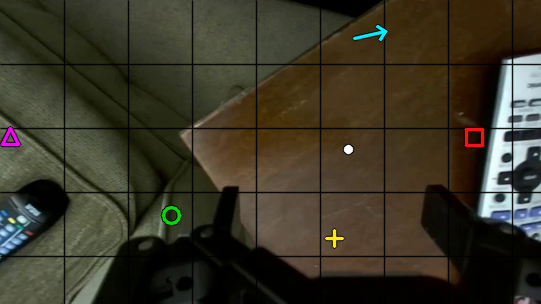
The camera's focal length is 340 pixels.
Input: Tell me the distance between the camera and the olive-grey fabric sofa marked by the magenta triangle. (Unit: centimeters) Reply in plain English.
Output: It's roughly 34.9 centimeters from the lens.
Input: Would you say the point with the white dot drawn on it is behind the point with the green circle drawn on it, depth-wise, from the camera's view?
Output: Nope
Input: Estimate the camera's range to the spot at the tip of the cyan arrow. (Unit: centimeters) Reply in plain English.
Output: The spot at the tip of the cyan arrow sits about 21.3 centimeters away.
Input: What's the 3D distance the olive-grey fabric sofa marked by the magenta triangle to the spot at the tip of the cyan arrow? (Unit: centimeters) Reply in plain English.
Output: About 36.9 centimeters.
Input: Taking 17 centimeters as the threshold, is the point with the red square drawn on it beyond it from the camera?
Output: Yep
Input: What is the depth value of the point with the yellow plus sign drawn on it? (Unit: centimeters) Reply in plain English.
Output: Looks like 24.9 centimeters.
